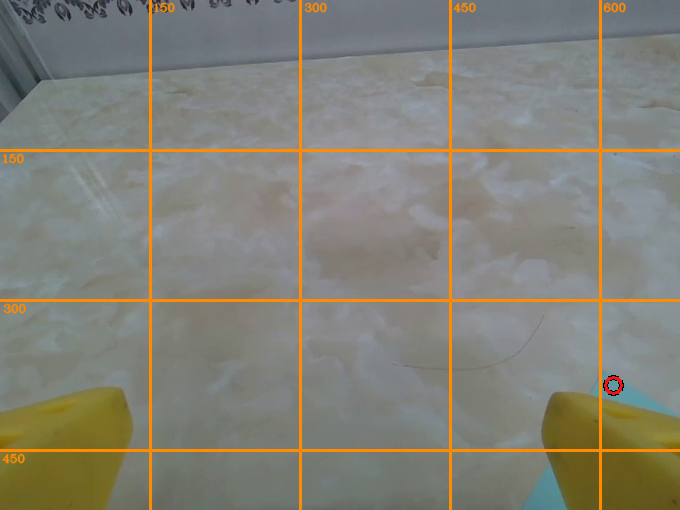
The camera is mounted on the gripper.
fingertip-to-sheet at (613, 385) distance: 13.5cm.
